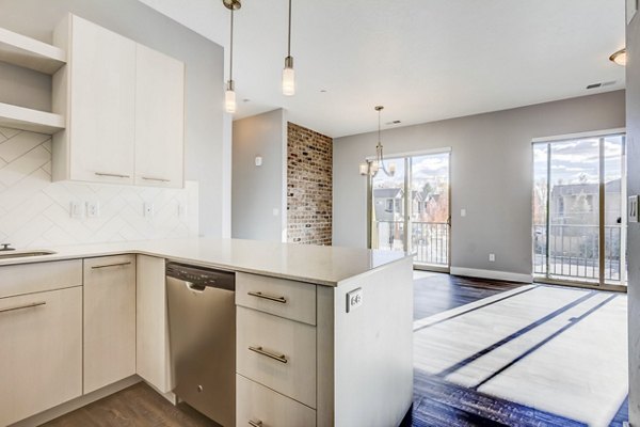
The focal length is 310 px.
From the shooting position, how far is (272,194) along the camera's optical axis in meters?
5.20

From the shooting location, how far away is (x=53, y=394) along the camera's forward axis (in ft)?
5.30

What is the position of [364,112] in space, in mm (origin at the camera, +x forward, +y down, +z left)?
(5230, -1720, -755)

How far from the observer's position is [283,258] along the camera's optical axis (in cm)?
153

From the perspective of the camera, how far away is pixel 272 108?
201 inches

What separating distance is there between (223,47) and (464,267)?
16.3 feet

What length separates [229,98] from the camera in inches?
86.4

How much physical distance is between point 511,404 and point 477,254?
383 cm

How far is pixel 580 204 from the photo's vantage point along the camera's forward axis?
463cm

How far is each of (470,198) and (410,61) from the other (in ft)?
9.59

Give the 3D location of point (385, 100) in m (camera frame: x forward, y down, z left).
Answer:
(4.65, -1.71, -1.00)

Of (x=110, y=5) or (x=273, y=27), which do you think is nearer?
(x=110, y=5)

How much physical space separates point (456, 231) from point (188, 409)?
5.01m

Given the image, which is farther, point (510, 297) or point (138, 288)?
point (510, 297)

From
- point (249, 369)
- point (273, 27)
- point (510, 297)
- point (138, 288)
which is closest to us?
point (249, 369)

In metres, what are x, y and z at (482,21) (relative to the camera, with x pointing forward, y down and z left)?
(2.69, -1.68, -1.43)

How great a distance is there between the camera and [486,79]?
3.88 metres

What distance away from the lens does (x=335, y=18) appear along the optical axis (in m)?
2.68

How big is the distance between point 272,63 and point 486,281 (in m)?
4.54

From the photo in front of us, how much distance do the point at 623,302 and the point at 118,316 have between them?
532 cm

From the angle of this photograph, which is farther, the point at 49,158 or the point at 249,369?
the point at 49,158

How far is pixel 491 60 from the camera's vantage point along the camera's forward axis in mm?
3371

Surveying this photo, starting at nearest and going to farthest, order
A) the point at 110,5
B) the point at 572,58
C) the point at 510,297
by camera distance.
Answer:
the point at 110,5 → the point at 572,58 → the point at 510,297
